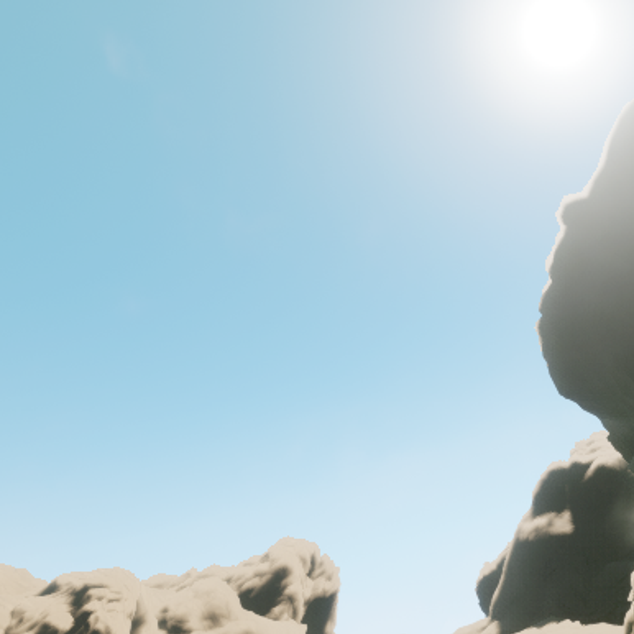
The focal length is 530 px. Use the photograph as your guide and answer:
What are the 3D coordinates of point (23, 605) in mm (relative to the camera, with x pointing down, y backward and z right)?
(33765, -63510, -33115)

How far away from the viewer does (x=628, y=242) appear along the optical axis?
34116mm

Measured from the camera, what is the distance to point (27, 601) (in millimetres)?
64274

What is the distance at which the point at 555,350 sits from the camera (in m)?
40.7

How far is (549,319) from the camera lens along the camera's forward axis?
40.9 m

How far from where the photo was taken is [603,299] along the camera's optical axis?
35.3 meters

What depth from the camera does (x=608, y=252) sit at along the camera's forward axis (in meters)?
35.5

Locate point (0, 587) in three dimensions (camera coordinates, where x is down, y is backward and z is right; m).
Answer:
(36.96, -74.75, -41.63)

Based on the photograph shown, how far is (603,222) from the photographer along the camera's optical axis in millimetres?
36059

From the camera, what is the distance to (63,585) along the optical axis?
67479 millimetres

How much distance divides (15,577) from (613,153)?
9331cm

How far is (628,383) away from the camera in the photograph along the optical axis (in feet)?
114

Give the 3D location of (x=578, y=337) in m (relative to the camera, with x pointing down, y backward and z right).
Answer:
(1.70, -37.70, 20.22)
